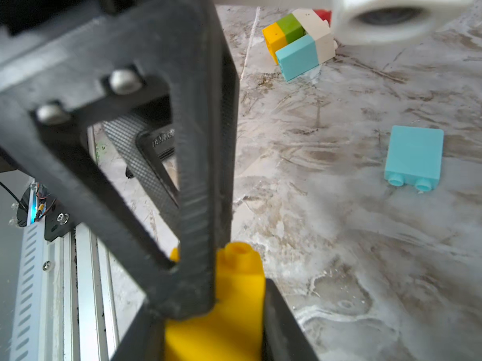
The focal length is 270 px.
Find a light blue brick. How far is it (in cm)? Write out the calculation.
Position in the image: (414, 156)
Edge pixels: (411, 185), (417, 127)
Size in the image = sqrt((417 - 411)**2 + (185 - 127)**2) = 58 px
Actual size ~ 4.2 cm
Depth = focal length * actual size / size in the image = 270 * 4.2 / 58 = 19.6 cm
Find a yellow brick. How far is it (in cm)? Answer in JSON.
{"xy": [222, 334], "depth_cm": 7.5}
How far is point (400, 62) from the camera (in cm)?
25.4
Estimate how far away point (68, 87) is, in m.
0.062
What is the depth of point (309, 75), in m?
0.295
